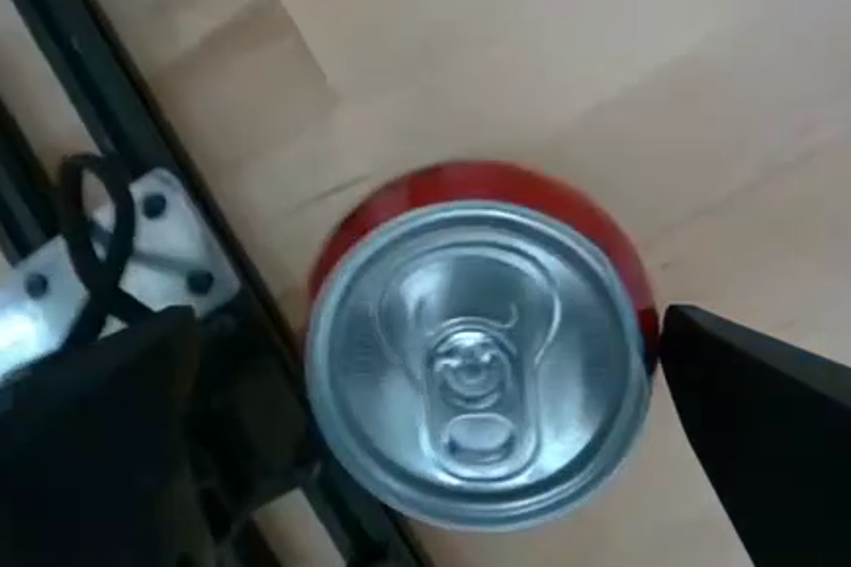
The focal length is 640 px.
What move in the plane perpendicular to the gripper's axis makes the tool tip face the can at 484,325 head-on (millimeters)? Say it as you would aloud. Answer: right ten millimetres, up five millimetres
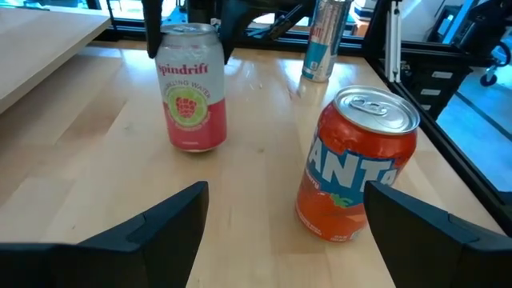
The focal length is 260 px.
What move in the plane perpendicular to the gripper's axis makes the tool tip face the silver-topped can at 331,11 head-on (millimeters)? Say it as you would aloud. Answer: right ninety-eight millimetres, up one hundred fourteen millimetres
